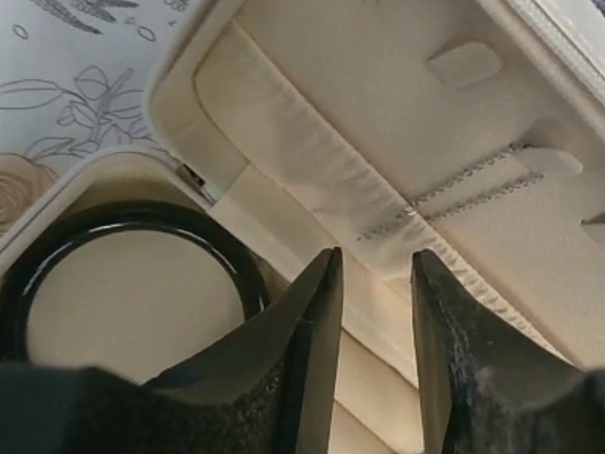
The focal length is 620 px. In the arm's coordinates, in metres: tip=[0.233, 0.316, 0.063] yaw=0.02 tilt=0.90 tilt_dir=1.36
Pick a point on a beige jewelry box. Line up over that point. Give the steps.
Beige jewelry box: pixel (387, 32)
Where the gripper would land: (355, 255)
Offset right in the picture ≈ -0.007 m (measured in the arm's xy plane; from this camera angle, the point appears right of the landing spot)
Offset up in the picture ≈ 0.048 m
Picture right, in the arm's axes = (cos(yaw), sin(yaw)) = (cos(0.02), sin(0.02)) = (1.000, 0.020)
Picture up, in the arm's axes = (-sin(yaw), cos(yaw)) = (-0.020, 1.000)
Move = offset right × picture right + offset up × picture up = -0.007 × (1.000, 0.020) + 0.048 × (-0.020, 1.000) = (-0.008, 0.048) m
New position = tip + move = (0.233, 0.316) + (-0.008, 0.048) = (0.225, 0.364) m
Distance to move = √((-0.008)² + 0.048²) = 0.049 m
Lined up already (within 0.02 m)? 0.049 ≥ 0.02, so no
